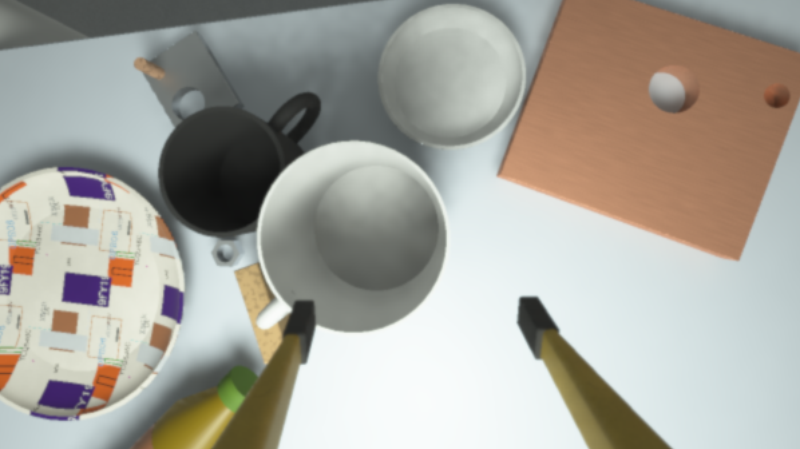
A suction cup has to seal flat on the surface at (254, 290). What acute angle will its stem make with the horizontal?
90 degrees
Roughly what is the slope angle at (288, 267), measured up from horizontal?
90 degrees
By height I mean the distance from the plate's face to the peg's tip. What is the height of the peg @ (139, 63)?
2.2 centimeters
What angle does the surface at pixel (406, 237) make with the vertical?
90 degrees
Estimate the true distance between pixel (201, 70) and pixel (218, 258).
14.1 centimeters
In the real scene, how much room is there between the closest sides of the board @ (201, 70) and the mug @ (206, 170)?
1.8 centimeters
